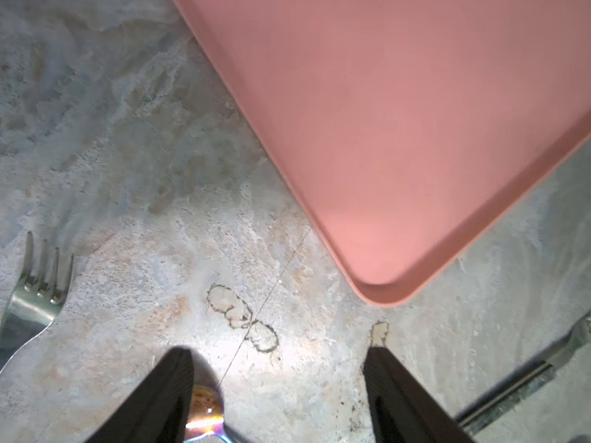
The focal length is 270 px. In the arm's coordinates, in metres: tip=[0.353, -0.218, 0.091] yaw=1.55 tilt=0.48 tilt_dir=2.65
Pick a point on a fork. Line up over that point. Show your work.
Fork: at (36, 300)
Spot straight below the gripper: (251, 286)
Error right in the picture ≈ -0.119 m
Error up in the picture ≈ 0.002 m
Picture right, in the arm's axes = (cos(yaw), sin(yaw)) = (cos(1.55), sin(1.55)) = (0.021, 1.000)
Picture up, in the arm's axes = (-sin(yaw), cos(yaw)) = (-1.000, 0.021)
Move = error right × picture right + error up × picture up = -0.119 × (0.021, 1.000) + 0.002 × (-1.000, 0.021) = (-0.004, -0.119) m
New position = tip + move = (0.353, -0.218) + (-0.004, -0.119) = (0.349, -0.337) m
Distance to move = √((-0.004)² + (-0.119)²) = 0.119 m
Lined up before the move (within 0.02 m)? 0.119 ≥ 0.02, so no
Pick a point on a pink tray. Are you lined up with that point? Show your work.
Pink tray: at (419, 88)
Spot straight below the gripper: (251, 286)
Error right in the picture ≈ 0.117 m
Error up in the picture ≈ 0.123 m
Picture right, in the arm's axes = (cos(yaw), sin(yaw)) = (cos(1.55), sin(1.55)) = (0.021, 1.000)
Picture up, in the arm's axes = (-sin(yaw), cos(yaw)) = (-1.000, 0.021)
Move = error right × picture right + error up × picture up = 0.117 × (0.021, 1.000) + 0.123 × (-1.000, 0.021) = (-0.121, 0.120) m
New position = tip + move = (0.353, -0.218) + (-0.121, 0.120) = (0.232, -0.098) m
Distance to move = √((-0.121)² + 0.120²) = 0.170 m
Lined up (within 0.02 m)? 0.170 ≥ 0.02, so no
